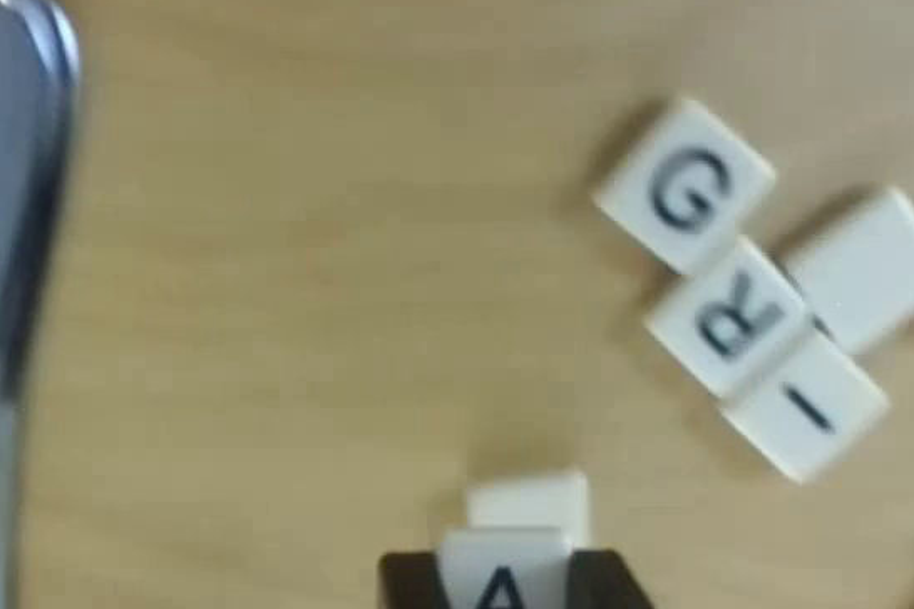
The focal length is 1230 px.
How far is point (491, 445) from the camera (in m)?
0.19
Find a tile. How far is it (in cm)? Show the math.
Location: (685, 188)
Edge pixels: (637, 146), (738, 229)
Apparent size = √((738 - 637)² + (229 - 146)²) = 131 px
Actual size ≈ 1.9 cm
Distance = focal length · actual size / apparent size = 1230 · 1.9 / 131 = 17.8 cm
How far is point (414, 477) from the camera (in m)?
0.19
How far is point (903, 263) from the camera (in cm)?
17.9
